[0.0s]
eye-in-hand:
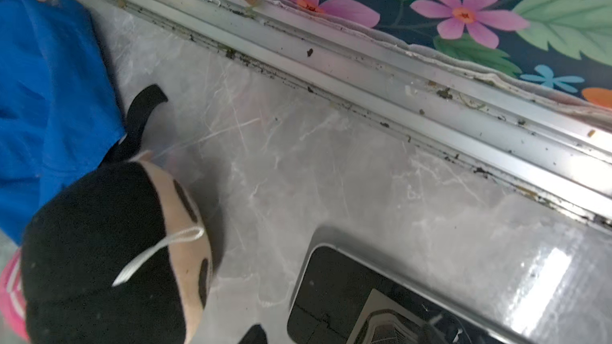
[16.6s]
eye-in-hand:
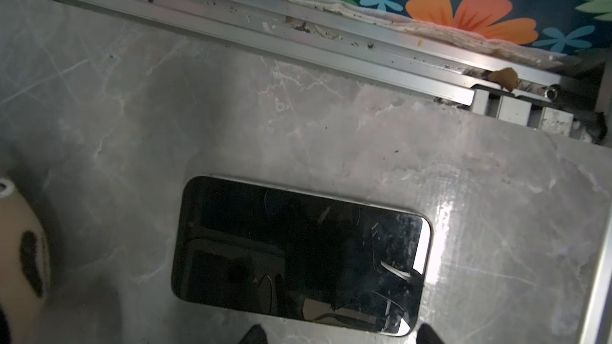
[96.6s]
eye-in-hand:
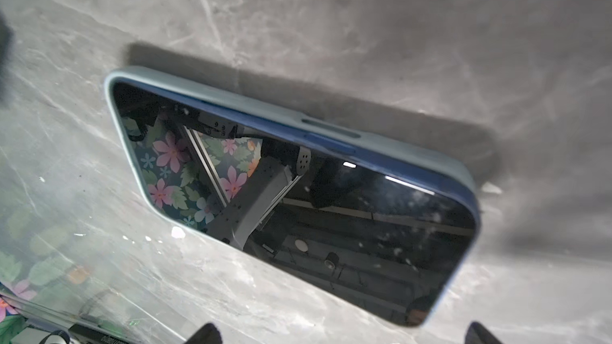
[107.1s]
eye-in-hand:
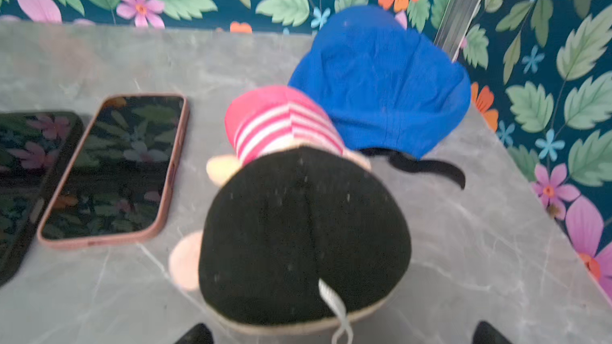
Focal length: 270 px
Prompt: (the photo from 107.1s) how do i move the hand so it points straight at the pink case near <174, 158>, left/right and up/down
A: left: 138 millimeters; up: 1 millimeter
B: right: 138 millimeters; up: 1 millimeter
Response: A

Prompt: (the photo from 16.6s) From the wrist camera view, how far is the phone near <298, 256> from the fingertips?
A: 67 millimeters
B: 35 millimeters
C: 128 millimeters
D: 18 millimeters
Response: A

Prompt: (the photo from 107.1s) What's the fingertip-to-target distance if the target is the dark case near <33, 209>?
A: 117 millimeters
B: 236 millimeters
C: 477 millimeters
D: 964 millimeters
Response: B

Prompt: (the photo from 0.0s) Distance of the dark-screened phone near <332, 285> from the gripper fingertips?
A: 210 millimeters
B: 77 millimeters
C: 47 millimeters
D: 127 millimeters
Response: B

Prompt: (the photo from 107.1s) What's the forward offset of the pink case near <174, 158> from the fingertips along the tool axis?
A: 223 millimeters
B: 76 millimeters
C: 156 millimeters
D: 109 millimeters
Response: C

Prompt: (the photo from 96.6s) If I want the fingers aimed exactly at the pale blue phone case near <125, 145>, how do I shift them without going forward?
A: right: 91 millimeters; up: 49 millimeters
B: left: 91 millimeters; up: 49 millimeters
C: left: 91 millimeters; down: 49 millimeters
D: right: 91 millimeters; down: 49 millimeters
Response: B

